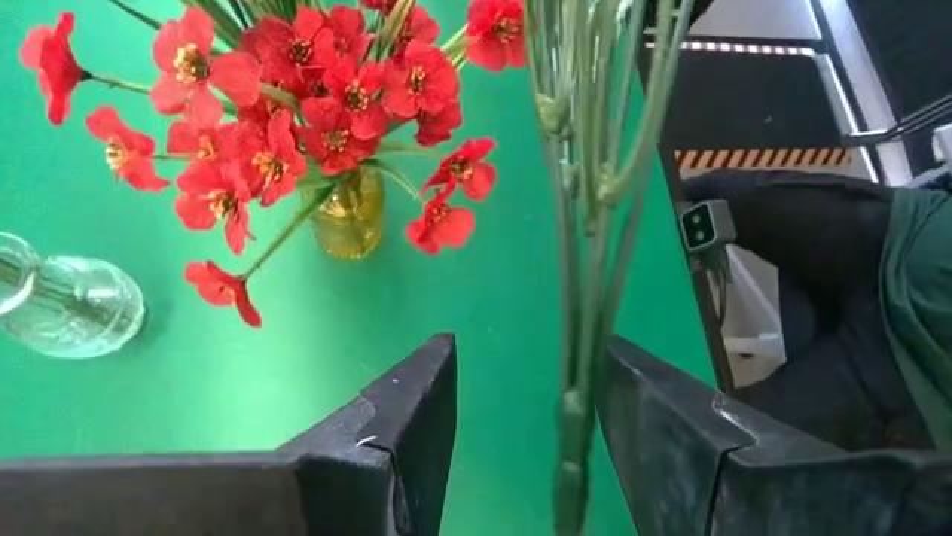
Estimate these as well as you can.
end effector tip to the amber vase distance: 28.7 cm.
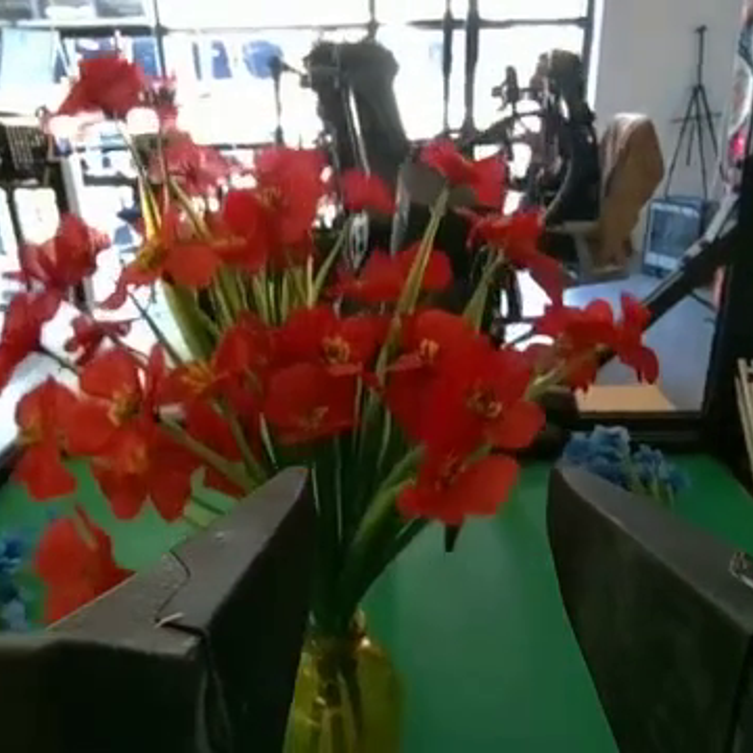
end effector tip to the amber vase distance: 23.0 cm.
